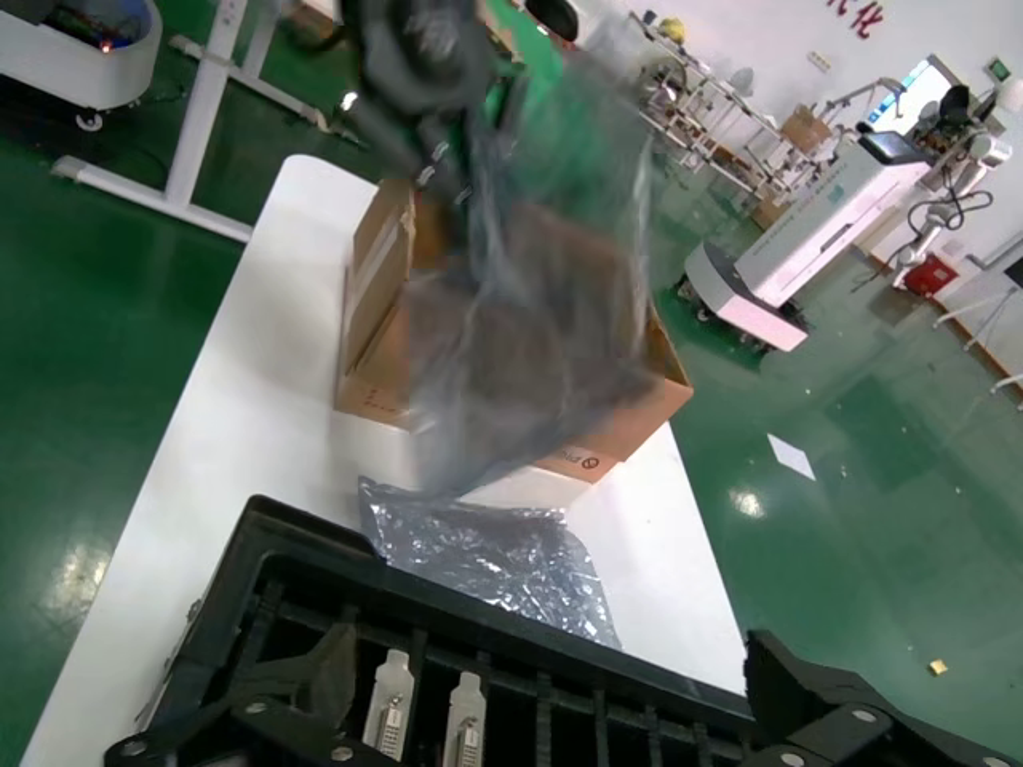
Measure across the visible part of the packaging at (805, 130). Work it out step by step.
True span ≈ 37.8 cm
Edges: (790, 117), (821, 144)
Apparent span = √((821 - 790)² + (144 - 117)²) = 41 px
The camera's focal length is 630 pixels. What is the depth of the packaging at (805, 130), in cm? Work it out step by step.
Depth = focal length · true span / apparent span = 630 · 37.8 / 41 = 580.8 cm
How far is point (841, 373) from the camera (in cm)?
426.0
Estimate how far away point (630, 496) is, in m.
0.737
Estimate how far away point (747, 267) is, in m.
3.316
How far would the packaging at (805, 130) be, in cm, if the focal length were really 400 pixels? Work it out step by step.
Depth = focal length · true span / apparent span = 400 · 37.8 / 41 = 368.8 cm
